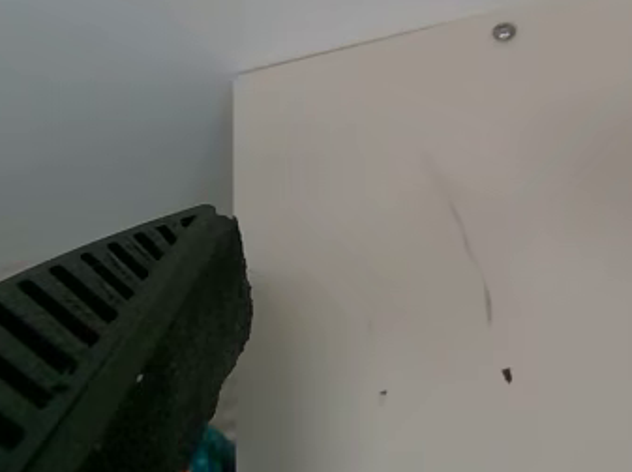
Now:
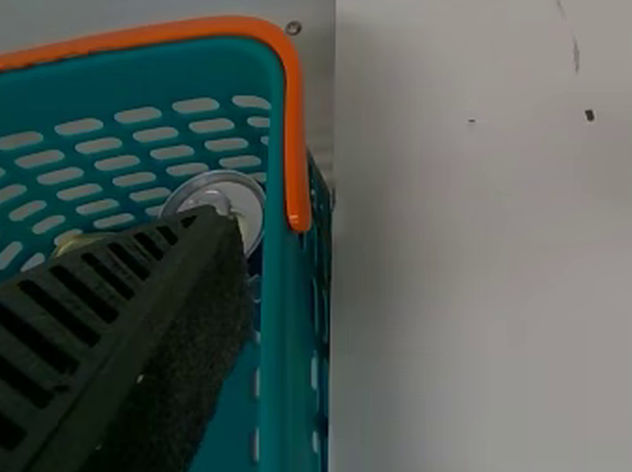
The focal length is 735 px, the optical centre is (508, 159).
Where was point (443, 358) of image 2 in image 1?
out of view
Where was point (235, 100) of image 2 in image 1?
hidden
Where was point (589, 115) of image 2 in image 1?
[507, 374]
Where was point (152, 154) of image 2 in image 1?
hidden
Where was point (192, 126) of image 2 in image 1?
hidden
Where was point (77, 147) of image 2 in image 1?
out of view
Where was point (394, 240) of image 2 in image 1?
out of view
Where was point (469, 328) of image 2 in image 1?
out of view
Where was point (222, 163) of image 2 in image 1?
hidden
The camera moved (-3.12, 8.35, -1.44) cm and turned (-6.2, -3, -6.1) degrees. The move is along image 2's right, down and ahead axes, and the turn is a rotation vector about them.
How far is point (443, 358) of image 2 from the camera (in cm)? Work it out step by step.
Same point in image 1: out of view, so can't triangulate
Estimated depth ≈ 31.2 cm
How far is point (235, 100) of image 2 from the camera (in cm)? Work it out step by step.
Same point in image 1: hidden, so can't triangulate
Estimated depth ≈ 38.5 cm
